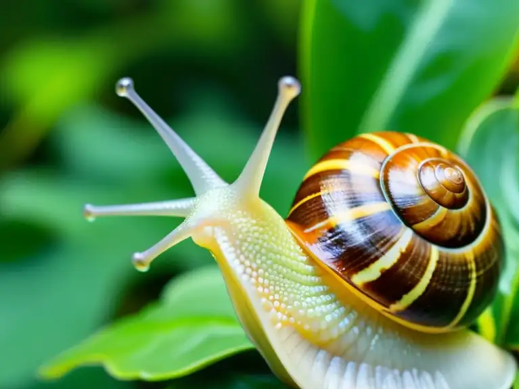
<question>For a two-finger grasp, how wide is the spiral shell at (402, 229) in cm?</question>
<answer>2.3 cm</answer>
